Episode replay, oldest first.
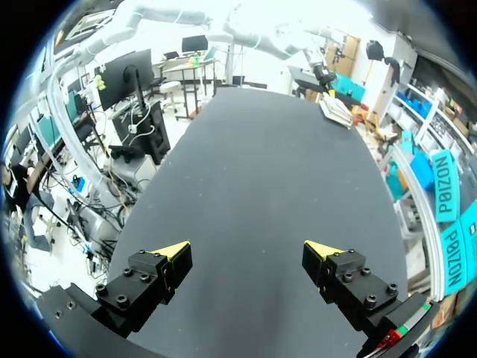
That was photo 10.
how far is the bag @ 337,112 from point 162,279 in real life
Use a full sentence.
A string stretched from point 162,279 to the bag @ 337,112 would measure 0.754 m.

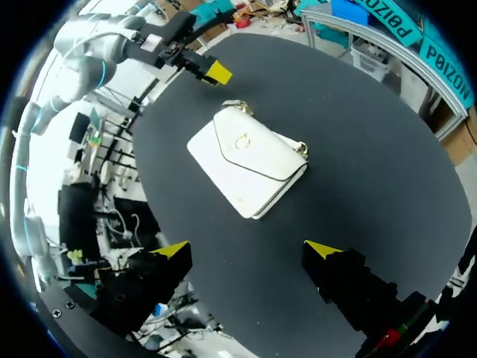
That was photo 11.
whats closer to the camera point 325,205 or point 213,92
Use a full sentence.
Comparing how far point 325,205 and point 213,92 are from the camera, the nearer is point 325,205.

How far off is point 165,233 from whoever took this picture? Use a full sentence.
From the look of it, point 165,233 is 0.369 m from the camera.

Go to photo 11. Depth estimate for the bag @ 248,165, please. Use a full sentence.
The photo places the bag @ 248,165 at a depth of 0.247 m.

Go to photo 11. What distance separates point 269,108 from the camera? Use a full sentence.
Measured from the camera, point 269,108 is 0.321 m away.

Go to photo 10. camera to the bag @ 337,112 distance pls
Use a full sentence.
In camera coordinates, the bag @ 337,112 has a depth of 0.555 m.

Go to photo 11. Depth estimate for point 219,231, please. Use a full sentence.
The z-distance from the camera to point 219,231 is 0.310 m.

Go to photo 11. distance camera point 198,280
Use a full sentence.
The range from the camera to point 198,280 is 0.308 m.

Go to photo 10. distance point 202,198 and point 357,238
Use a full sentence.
A straight line from point 202,198 to point 357,238 would be 0.348 m long.

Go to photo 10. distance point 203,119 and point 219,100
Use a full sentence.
Measured in 3D, the distance from point 203,119 to point 219,100 is 0.186 m.

